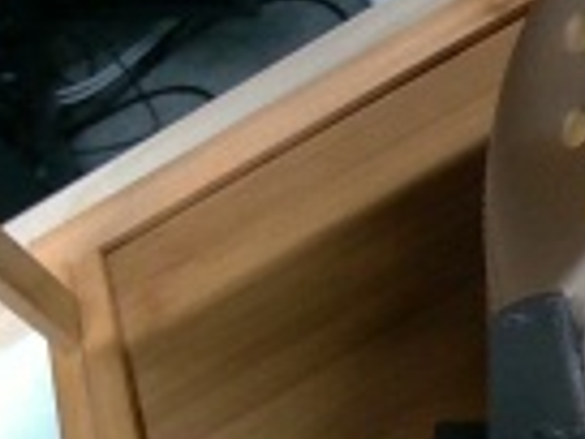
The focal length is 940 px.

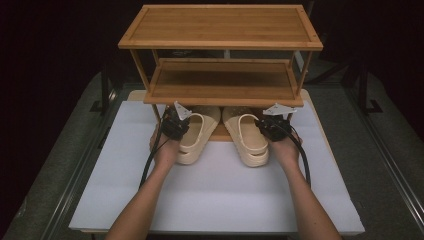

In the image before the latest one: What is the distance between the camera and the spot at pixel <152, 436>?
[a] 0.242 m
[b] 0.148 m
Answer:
[a]
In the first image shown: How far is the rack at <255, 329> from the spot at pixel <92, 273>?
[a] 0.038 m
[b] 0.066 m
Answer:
[b]
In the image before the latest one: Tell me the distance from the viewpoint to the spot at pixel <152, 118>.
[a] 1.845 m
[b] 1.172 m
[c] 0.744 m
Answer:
[a]
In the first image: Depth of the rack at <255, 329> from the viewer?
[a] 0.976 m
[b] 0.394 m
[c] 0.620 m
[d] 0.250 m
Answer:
[d]
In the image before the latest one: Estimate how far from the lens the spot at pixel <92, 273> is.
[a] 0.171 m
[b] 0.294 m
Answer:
[b]
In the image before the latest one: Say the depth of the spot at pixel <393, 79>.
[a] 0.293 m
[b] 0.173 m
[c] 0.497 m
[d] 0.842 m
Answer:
[a]
